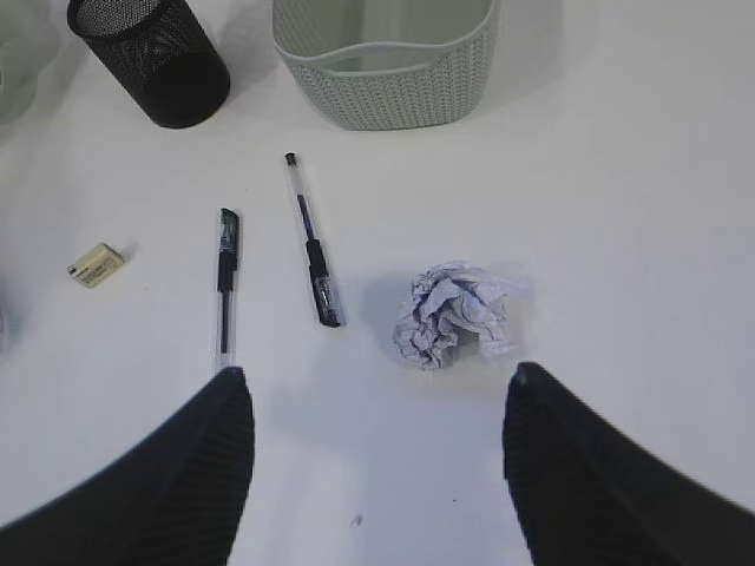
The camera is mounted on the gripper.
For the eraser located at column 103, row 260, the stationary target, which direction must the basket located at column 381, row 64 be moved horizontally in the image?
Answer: left
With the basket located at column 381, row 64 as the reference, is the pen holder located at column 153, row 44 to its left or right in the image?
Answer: left
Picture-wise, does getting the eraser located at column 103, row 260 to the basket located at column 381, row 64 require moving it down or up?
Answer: up
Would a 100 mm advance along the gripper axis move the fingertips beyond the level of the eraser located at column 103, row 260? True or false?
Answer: False.
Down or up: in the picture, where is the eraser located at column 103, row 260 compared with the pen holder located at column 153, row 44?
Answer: down
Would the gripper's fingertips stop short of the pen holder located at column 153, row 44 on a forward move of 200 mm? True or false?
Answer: True.
